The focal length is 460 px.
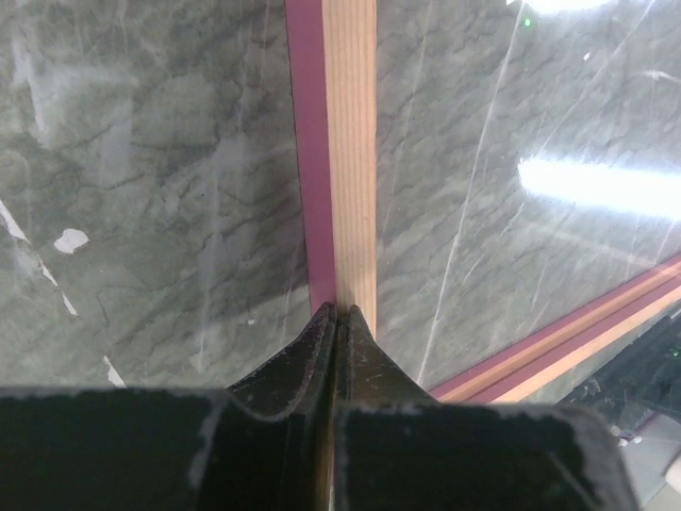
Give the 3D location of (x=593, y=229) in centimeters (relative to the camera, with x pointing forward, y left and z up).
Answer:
(25.3, -14.3, 1.5)

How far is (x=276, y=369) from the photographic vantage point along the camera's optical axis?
90 mm

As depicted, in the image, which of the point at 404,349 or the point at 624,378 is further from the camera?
the point at 624,378

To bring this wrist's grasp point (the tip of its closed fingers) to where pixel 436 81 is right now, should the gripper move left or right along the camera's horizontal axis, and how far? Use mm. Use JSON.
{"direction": "right", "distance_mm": 32}

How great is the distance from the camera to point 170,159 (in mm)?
121

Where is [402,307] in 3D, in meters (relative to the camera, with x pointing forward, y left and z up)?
(0.195, -0.027, -0.022)

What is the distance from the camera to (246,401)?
2.87 inches

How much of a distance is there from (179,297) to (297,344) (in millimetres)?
52

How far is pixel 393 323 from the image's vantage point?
19.6 cm

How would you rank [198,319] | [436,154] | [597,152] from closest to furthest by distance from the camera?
1. [198,319]
2. [436,154]
3. [597,152]

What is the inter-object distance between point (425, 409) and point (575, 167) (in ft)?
0.725

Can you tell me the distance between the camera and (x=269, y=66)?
12.4 cm

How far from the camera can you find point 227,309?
5.91 inches

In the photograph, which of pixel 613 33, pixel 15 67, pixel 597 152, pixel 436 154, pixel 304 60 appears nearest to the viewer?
pixel 15 67

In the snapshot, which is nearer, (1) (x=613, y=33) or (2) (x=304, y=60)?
(2) (x=304, y=60)

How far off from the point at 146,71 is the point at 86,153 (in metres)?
0.024

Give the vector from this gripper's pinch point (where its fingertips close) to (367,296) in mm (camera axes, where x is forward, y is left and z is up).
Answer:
(6, -9, 5)

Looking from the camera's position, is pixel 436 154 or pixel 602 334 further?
pixel 602 334

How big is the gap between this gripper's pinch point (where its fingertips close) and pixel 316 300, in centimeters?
1.4

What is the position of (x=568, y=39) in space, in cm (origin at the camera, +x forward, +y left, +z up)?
(17.8, -9.1, 8.6)

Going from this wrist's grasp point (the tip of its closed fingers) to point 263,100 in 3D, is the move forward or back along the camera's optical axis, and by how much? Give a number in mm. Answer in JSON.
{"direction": "back", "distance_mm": 22}

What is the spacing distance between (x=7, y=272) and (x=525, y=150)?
0.606 ft

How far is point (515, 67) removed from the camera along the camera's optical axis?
170 mm

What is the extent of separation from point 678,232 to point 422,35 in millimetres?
288

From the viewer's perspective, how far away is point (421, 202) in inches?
6.89

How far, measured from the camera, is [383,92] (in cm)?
14.5

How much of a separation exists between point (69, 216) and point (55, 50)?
3.8 centimetres
